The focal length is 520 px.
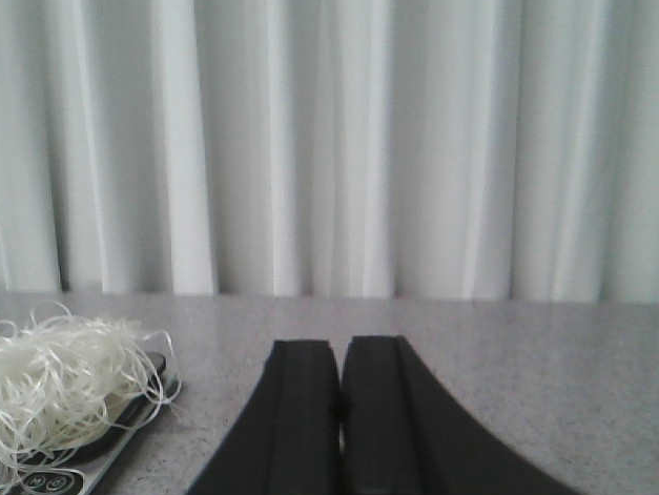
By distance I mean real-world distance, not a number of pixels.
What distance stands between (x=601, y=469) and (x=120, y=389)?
386 millimetres

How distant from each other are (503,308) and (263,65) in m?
0.462

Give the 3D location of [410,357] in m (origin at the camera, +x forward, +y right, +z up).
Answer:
(0.099, 0.015, -0.021)

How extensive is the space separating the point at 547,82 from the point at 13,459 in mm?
683

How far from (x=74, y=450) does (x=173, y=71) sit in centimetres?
49.7

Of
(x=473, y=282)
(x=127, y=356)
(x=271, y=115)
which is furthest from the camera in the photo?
(x=473, y=282)

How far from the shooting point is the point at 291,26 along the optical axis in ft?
2.193

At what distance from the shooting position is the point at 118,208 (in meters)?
0.749

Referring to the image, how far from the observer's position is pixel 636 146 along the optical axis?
683 mm

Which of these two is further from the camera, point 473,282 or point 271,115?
point 473,282

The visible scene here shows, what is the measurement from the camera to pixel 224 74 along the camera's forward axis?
705 millimetres

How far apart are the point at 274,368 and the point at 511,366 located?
50.7 centimetres

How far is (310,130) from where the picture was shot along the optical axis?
2.335 feet

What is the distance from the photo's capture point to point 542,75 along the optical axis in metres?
0.667

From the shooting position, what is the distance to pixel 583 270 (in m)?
0.729

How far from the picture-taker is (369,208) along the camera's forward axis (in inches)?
28.48

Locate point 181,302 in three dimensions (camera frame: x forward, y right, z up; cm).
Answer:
(72.1, -20.6, -7.6)

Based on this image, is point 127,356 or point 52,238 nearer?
point 127,356

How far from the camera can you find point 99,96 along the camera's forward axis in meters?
0.702

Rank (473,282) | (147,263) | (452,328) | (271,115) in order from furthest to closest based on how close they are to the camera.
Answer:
(147,263) → (473,282) → (271,115) → (452,328)

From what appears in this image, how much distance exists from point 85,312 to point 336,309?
0.330 m

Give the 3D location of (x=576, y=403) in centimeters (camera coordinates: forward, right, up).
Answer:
(48.6, 22.8, -14.3)

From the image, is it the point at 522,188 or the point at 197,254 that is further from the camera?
the point at 197,254
